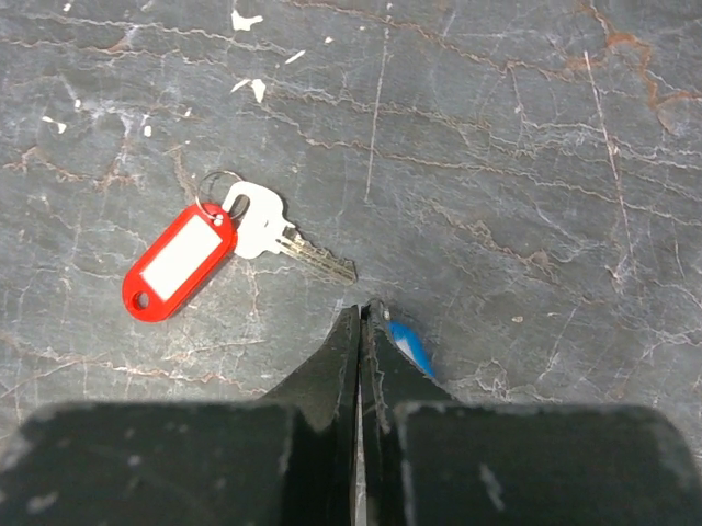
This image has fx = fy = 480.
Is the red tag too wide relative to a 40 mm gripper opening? No
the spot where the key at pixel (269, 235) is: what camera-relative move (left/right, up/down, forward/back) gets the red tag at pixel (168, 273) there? Right: 35 mm, up: 13 mm and forward: 1 mm
